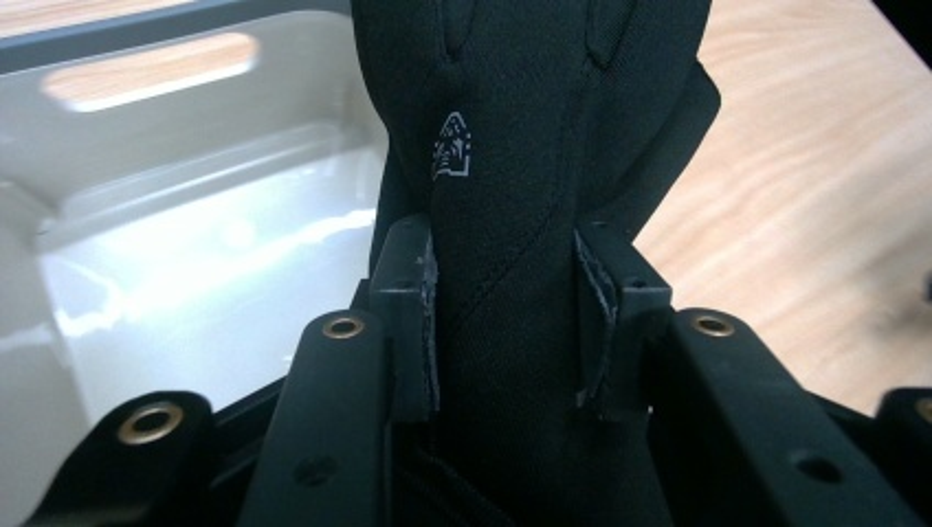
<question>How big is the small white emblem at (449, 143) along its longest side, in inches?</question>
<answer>0.5 inches</answer>
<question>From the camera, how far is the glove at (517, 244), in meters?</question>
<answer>0.094 meters</answer>
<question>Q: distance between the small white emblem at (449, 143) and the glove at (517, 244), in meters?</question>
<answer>0.025 meters</answer>
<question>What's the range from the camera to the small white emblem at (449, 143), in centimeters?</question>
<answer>9.7 centimeters</answer>
